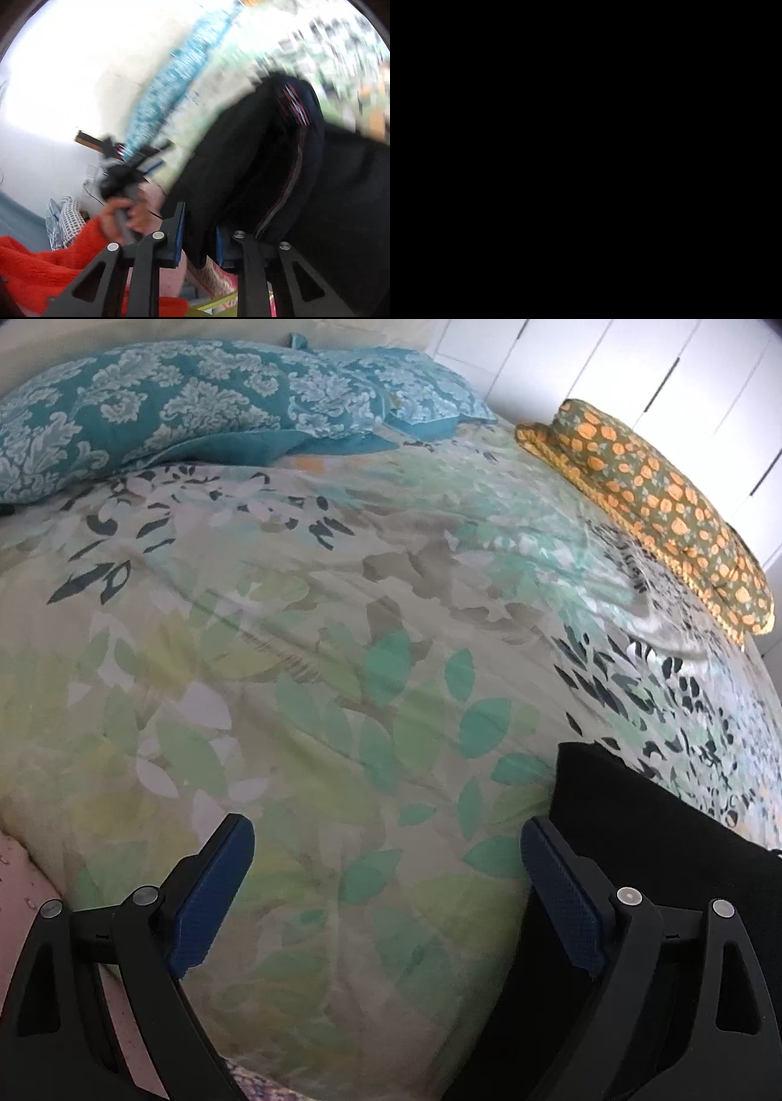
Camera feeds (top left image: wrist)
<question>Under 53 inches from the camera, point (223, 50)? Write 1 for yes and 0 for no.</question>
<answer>1</answer>
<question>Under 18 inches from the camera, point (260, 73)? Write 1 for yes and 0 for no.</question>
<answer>1</answer>
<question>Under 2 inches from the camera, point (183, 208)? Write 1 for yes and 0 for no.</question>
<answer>0</answer>
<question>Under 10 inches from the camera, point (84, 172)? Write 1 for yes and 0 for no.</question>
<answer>0</answer>
